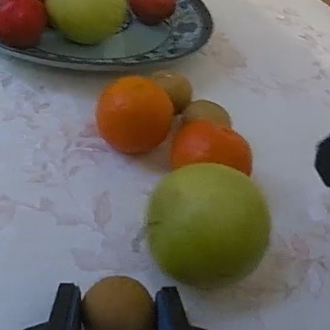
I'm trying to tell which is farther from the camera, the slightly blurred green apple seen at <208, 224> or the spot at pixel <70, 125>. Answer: The spot at pixel <70, 125>
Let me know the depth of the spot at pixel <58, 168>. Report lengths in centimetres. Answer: ~16 cm
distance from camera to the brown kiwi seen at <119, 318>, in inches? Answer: ~4 in
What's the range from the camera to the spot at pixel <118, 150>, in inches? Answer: ~7 in
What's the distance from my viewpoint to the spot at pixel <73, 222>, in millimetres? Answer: ~149 mm
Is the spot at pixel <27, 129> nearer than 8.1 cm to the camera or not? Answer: No
